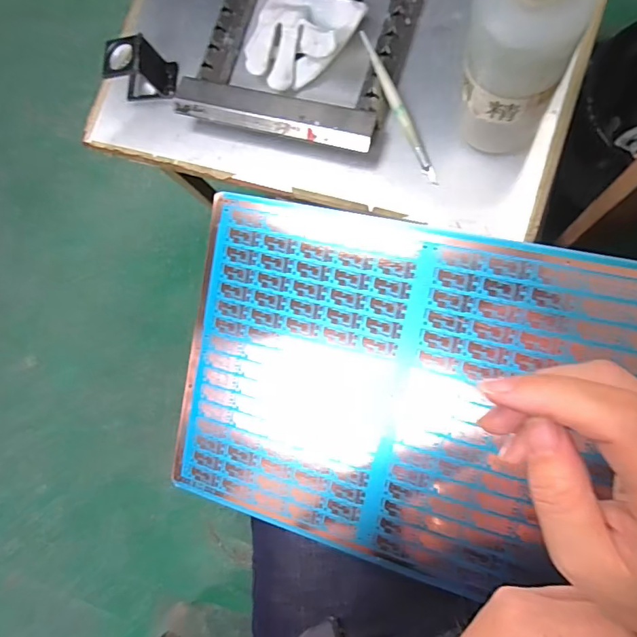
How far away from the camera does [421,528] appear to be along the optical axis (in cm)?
34.2

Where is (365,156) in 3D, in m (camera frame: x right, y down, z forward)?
(0.044, -0.152, 0.440)

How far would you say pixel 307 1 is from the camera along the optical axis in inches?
17.77

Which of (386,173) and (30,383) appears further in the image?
(30,383)

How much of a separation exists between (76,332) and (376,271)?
91.4 cm

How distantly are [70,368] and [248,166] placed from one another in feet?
2.580

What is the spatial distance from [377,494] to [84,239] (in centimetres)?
100.5

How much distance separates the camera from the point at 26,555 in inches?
39.40

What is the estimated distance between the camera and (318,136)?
422 mm

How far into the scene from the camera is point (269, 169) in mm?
459

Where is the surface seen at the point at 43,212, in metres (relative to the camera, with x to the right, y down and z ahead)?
(-0.711, -0.273, 1.216)

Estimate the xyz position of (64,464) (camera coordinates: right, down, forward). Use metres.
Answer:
(-0.547, 0.316, 1.014)

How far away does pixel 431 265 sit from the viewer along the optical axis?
0.316 meters

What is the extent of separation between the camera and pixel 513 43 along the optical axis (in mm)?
295

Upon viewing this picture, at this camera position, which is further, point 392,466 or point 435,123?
point 435,123

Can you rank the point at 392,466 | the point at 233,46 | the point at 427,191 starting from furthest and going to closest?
the point at 233,46 → the point at 427,191 → the point at 392,466

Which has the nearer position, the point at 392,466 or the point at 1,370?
the point at 392,466

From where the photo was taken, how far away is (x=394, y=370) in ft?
1.088

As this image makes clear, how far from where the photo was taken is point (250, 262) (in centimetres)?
35.8

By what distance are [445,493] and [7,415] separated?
1.068 meters

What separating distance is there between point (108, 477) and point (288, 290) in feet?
2.811

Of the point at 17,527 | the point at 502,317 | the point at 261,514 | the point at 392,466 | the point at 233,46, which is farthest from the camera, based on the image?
the point at 17,527
